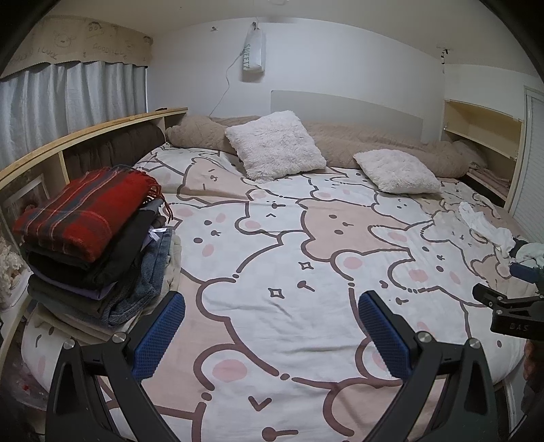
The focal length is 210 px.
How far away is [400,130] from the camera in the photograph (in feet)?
3.82

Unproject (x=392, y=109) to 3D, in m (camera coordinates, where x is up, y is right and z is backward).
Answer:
(0.867, 0.857, -1.089)

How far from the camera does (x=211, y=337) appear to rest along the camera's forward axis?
0.911 ft

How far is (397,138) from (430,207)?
2.336ft

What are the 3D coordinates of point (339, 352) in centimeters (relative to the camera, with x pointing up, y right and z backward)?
(-17.5, 10.2, -25.8)

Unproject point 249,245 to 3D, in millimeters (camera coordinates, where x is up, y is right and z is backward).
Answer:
(-31, -47, -487)

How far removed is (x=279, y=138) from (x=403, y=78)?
3.733 ft

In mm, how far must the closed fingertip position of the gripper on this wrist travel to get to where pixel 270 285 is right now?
259

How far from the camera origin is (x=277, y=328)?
0.991ft

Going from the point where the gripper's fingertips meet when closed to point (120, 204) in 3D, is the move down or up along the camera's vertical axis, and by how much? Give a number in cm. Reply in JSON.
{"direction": "up", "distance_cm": 7.9}

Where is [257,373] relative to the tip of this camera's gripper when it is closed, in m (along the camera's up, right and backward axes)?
(-0.153, -0.016, -0.102)

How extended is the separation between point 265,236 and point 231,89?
108.7cm

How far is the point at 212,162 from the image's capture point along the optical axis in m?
0.82

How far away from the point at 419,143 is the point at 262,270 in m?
1.53

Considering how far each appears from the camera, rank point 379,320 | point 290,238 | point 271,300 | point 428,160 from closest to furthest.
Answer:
point 379,320 < point 271,300 < point 290,238 < point 428,160

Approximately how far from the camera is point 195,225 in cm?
55.0

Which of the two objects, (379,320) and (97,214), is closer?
(379,320)

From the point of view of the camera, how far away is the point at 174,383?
0.20 m

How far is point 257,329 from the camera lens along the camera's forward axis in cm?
29.9

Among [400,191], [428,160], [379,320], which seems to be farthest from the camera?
[428,160]

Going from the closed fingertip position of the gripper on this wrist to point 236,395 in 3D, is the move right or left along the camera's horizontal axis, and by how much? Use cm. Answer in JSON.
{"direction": "left", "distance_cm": 4.1}

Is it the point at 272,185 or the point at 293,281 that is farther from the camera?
the point at 272,185

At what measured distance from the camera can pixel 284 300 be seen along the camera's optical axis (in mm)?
352

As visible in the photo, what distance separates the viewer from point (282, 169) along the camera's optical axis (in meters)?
0.84

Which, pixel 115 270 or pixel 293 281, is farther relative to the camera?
pixel 293 281

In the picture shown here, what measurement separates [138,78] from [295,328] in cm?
155.2

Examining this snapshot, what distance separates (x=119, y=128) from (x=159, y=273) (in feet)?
2.22
